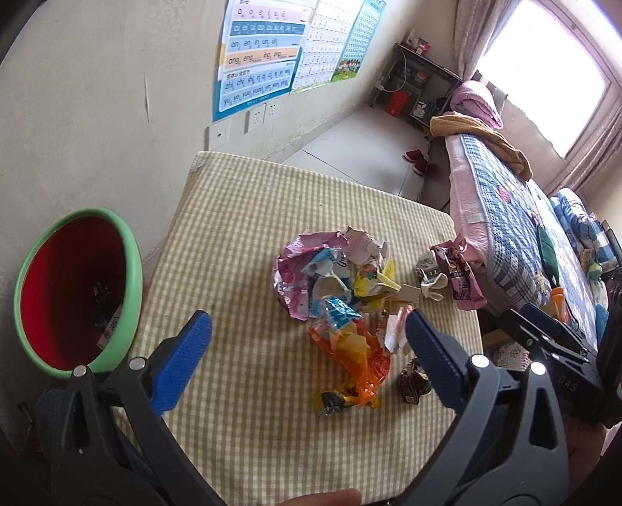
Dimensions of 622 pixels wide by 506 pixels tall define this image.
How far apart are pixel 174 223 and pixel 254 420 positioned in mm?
278

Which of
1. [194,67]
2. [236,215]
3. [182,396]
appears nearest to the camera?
[182,396]

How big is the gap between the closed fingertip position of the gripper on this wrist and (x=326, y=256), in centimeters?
15.7

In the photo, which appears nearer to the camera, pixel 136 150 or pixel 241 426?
pixel 241 426

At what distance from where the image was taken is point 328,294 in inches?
11.53

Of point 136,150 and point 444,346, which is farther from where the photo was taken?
point 136,150

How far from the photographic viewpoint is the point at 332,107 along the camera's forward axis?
4.260ft

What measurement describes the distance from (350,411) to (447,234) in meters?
0.405

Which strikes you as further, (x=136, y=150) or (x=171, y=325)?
(x=136, y=150)

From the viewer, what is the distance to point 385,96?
1975 millimetres

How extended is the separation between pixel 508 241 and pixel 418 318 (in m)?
0.579

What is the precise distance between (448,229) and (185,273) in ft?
1.680

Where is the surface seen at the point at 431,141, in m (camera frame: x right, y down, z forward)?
(1.159, -0.980, 1.918)

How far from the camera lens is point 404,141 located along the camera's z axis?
5.676ft

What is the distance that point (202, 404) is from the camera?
196mm

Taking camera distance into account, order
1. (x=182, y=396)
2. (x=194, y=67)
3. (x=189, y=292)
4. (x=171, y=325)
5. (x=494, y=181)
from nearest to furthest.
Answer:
(x=182, y=396), (x=171, y=325), (x=189, y=292), (x=194, y=67), (x=494, y=181)

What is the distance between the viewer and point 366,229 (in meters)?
0.399

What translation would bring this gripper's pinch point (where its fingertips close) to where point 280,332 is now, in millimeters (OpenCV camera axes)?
(-34, 69, 138)

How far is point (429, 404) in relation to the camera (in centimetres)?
25.3

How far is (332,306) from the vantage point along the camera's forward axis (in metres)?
0.236

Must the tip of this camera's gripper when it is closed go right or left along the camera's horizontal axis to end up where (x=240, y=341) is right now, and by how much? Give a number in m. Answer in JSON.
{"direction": "left", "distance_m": 0.079}

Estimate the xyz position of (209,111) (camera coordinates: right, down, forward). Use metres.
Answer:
(-0.258, -0.344, 0.513)

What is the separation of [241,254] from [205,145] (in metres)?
0.454

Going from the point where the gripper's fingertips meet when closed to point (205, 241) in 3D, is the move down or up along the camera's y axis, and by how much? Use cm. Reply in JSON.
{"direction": "up", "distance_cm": 3.8}

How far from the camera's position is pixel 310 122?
1172 millimetres

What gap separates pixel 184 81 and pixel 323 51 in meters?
0.671

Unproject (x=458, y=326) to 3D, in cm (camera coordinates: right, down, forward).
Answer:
(25.8, 14.3, 33.9)
